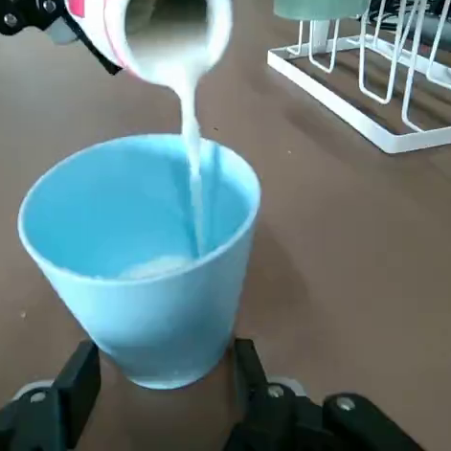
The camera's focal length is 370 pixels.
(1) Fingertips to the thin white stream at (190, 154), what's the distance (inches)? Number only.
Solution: 3.3
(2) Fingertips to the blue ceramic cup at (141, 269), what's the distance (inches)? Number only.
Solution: 1.6
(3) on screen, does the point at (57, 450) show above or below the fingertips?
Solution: below
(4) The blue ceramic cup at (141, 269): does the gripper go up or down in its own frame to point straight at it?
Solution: up
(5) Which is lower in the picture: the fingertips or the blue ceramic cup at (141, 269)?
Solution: the fingertips
